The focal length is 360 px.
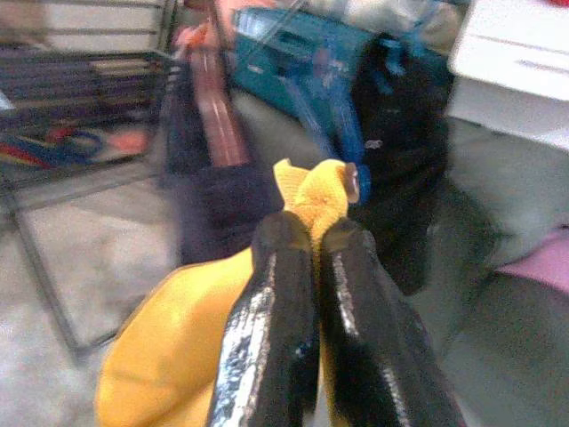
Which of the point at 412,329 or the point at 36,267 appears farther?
the point at 36,267

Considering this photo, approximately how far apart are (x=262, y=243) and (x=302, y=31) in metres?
1.00

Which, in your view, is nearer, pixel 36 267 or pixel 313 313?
pixel 313 313

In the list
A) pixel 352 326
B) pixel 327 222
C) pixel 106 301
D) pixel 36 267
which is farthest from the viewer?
pixel 106 301

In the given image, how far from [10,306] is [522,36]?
1362 mm

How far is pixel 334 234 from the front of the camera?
0.08 m

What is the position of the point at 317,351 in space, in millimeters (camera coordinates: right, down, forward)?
(5, 24, 62)

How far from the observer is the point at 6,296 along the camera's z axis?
0.92 m

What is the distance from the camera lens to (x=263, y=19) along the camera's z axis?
1028 mm

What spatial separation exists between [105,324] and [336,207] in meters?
0.97

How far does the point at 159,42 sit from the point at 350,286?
1.28 metres

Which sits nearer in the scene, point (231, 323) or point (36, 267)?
point (231, 323)

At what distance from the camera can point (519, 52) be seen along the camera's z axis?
2.566 ft

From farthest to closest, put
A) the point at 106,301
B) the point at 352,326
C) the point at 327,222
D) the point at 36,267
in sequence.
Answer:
the point at 106,301, the point at 36,267, the point at 327,222, the point at 352,326

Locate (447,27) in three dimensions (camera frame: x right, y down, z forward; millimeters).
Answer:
(415, -485, 922)

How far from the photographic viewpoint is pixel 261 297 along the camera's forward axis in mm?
64

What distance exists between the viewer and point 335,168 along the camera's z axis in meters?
0.10

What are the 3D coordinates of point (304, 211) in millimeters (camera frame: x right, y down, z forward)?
(5, -1, 95)

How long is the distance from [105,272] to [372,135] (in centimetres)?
85.4

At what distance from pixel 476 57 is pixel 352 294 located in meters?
0.93

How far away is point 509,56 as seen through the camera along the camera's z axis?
78.8 centimetres

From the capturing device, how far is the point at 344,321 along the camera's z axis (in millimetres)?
62

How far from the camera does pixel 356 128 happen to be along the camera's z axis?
1.952ft
